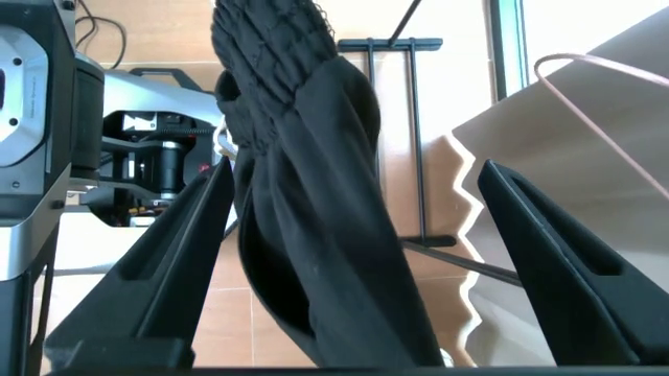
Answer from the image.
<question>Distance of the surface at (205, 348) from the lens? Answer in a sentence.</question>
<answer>From where the picture was taken, the surface at (205, 348) is about 45.2 in away.</answer>
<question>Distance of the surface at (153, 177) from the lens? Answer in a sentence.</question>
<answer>From where the picture was taken, the surface at (153, 177) is about 37.0 in away.</answer>
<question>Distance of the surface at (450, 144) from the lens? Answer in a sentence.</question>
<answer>From where the picture was taken, the surface at (450, 144) is about 49.4 in away.</answer>
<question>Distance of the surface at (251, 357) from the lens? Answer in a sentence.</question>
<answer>From where the picture was taken, the surface at (251, 357) is about 46.1 in away.</answer>
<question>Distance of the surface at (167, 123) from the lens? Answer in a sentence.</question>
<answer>From where the picture was taken, the surface at (167, 123) is about 37.4 in away.</answer>
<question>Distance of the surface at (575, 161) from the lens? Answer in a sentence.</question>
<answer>From where the picture was taken, the surface at (575, 161) is about 29.1 in away.</answer>
